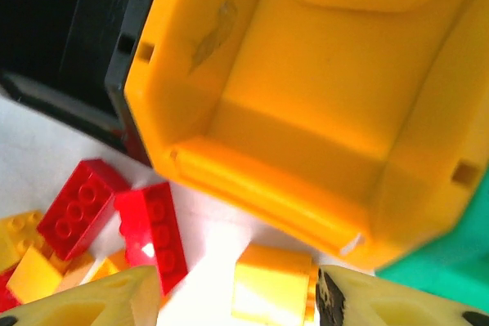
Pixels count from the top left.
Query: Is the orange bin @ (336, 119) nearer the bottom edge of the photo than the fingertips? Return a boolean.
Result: False.
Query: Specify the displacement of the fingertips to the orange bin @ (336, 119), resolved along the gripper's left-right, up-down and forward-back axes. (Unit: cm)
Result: That's 5.5 centimeters right, 1.6 centimeters up and 9.9 centimeters forward.
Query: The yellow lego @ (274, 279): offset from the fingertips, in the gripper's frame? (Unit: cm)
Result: Using the gripper's own axes, the move from the fingertips to the yellow lego @ (274, 279) is 2.0 centimeters right, 5.3 centimeters down and 5.2 centimeters forward.
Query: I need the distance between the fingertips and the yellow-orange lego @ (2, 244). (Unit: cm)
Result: 20.0 centimeters.
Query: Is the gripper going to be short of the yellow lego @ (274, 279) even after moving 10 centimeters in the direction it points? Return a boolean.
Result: False
